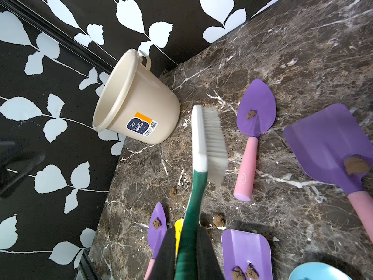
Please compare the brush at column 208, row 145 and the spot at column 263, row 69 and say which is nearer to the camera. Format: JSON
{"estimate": "brush at column 208, row 145"}
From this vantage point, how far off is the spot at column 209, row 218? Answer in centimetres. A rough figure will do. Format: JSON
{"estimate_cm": 29}
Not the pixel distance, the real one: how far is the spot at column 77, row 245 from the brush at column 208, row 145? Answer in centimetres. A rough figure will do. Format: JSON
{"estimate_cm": 76}
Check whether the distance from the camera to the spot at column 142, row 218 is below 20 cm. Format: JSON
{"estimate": false}
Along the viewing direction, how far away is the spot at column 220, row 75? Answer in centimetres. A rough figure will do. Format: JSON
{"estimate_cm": 41}
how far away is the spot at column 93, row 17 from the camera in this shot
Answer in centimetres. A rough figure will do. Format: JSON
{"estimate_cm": 53}
